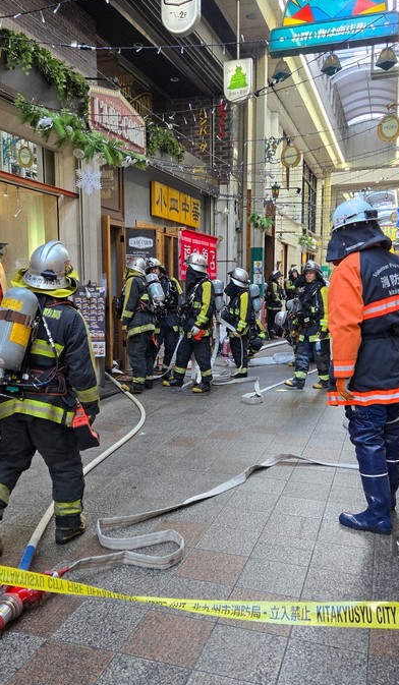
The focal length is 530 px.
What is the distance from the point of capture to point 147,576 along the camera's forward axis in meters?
2.90

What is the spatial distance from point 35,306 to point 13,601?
1529 millimetres

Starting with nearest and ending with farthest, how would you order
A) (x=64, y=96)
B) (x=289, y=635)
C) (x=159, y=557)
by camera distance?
(x=289, y=635)
(x=159, y=557)
(x=64, y=96)

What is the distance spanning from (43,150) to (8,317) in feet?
18.1

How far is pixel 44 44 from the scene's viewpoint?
6753 millimetres

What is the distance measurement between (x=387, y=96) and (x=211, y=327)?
21.5 metres

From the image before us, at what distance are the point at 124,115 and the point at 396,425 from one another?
22.5 ft

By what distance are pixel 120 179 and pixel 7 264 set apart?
3.46 metres

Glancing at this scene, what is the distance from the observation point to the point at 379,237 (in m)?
3.38

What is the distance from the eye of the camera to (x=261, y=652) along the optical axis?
7.48ft

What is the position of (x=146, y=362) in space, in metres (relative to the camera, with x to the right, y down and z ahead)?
(-0.83, 0.32, 8.17)

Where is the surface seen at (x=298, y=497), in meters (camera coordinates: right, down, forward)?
(0.75, 1.18, 3.99)

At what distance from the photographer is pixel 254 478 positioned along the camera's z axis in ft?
14.4

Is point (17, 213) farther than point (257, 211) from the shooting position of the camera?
No

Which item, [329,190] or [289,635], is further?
[329,190]

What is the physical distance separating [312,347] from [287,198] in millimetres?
14991

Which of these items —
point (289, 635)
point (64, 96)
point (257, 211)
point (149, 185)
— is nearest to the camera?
point (289, 635)

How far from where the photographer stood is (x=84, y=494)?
4121 mm

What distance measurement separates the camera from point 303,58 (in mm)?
17063

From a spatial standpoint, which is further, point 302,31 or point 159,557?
point 302,31

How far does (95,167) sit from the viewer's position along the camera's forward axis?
815cm

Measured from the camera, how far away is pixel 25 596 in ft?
8.42

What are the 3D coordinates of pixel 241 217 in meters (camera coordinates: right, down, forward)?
(1.30, -3.86, 16.22)
